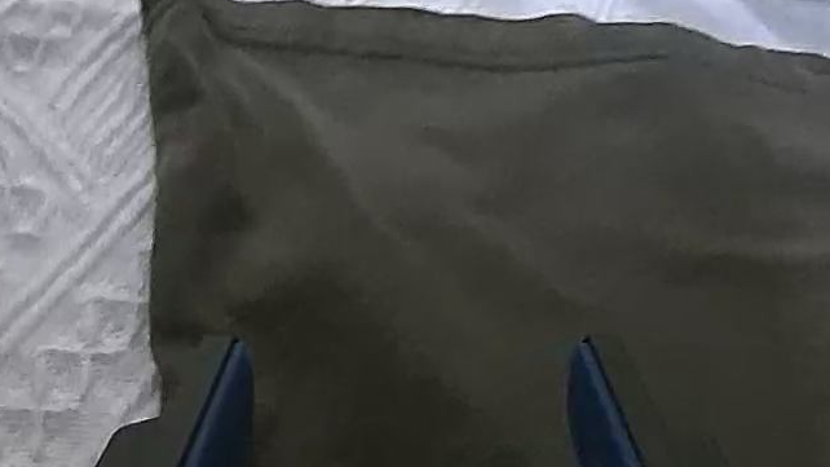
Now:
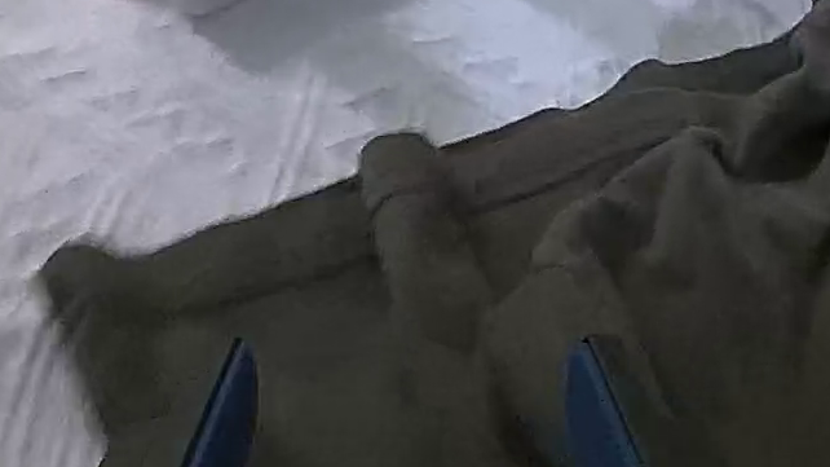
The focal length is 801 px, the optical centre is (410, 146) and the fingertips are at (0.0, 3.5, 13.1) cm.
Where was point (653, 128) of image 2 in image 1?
[650, 47]
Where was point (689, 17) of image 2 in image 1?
[716, 15]
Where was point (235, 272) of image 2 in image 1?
[299, 32]
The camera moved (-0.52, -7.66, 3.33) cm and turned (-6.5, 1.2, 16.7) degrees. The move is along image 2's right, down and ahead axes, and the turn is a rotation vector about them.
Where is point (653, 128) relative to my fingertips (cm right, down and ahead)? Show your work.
Match in image 1: (650, 47)
Lens distortion: small
With the camera's turn undone = (650, 47) rotated by (6.5, -1.2, -16.7) degrees = (585, -109)
Disparity in y = -109 - 128 = -237 px
Pixels from centre = -109 - 146 = -255 px
Depth = (focal length * move down - pixels from centre * move ahead) / disparity = (801 * (-7.66) - (-255) * 3.33) / (-237) = (-6135.66 - (-849.15)) / (-237) = -5286.51 / (-237) = 22.3 cm
Right of the camera ~ 7.0 cm
Down from the camera ~ -0.5 cm
Offset = (right, down, depth) - fingertips = (7.0, -0.5, 22.3) - (0.0, 3.5, 13.1) = (7.0, -4.0, 9.2) cm
Between the fingers? no
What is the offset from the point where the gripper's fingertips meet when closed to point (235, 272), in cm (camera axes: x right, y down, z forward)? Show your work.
Match in image 1: (299, 32)
Lens distortion: small
With the camera's turn undone = (299, 32) rotated by (6.5, -1.2, -16.7) degrees = (237, -21)
Disparity in y = -21 - 272 = -293 px
Pixels from centre = -21 - 146 = -167 px
Depth = (focal length * move down - pixels from centre * move ahead) / disparity = (801 * (-7.66) - (-167) * 3.33) / (-293) = (-6135.66 - (-556.11)) / (-293) = -5579.55 / (-293) = 19.0 cm
Right of the camera ~ -4.3 cm
Down from the camera ~ 3.1 cm
Offset = (right, down, depth) - fingertips = (-4.3, 3.1, 19.0) - (0.0, 3.5, 13.1) = (-4.3, -0.4, 5.9) cm
Between the fingers? no
